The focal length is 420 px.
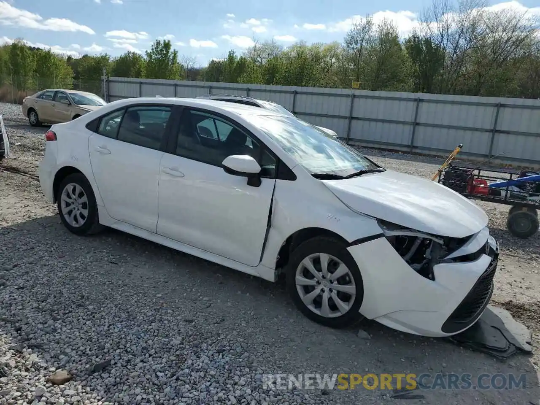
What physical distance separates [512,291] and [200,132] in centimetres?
359

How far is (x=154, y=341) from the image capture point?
3021 millimetres

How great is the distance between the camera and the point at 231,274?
4.25 metres

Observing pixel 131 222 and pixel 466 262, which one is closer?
pixel 466 262

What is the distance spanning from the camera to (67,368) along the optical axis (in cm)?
267

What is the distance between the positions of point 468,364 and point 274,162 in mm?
2127

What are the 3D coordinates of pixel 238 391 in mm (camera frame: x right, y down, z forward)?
(-189, 1151, 2576)

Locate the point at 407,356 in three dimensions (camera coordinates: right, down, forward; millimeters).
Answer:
(1018, 1137, 3123)

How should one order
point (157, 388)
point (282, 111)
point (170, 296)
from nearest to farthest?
1. point (157, 388)
2. point (170, 296)
3. point (282, 111)

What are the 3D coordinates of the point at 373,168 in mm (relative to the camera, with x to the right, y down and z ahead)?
(1040, -338, 4262)

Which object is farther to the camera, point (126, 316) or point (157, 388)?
point (126, 316)

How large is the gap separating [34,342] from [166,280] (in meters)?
1.30

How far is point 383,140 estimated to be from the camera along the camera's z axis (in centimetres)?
1870

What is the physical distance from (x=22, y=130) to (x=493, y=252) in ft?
51.0

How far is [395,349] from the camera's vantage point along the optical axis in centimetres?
319

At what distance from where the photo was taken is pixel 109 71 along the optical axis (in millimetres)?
49875

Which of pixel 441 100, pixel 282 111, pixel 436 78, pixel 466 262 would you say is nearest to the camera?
pixel 466 262

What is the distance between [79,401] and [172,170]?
7.08ft

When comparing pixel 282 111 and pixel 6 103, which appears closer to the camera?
pixel 282 111

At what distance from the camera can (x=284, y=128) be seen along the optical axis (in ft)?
13.4

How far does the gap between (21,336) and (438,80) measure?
32.0 m

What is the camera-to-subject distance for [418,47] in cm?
3059

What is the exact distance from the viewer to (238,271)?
4.35 meters
